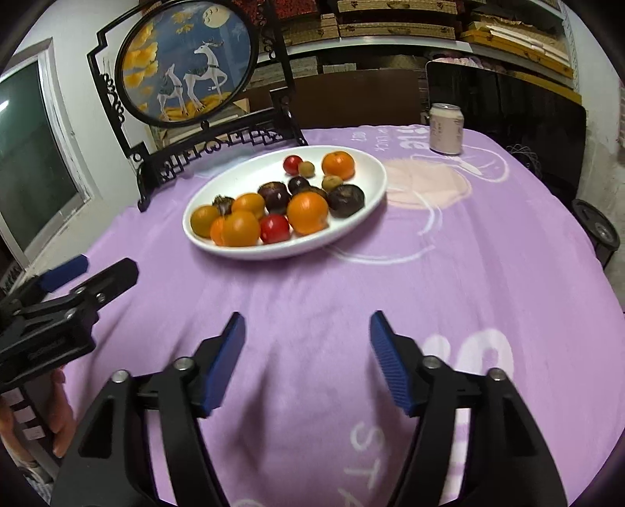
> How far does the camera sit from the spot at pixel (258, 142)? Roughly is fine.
48 centimetres
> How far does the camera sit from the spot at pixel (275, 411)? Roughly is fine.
13 centimetres
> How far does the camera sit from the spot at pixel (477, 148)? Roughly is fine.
36 centimetres
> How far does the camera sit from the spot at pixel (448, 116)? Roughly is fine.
31 centimetres
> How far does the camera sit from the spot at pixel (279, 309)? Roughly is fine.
19 centimetres
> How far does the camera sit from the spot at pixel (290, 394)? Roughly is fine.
14 centimetres
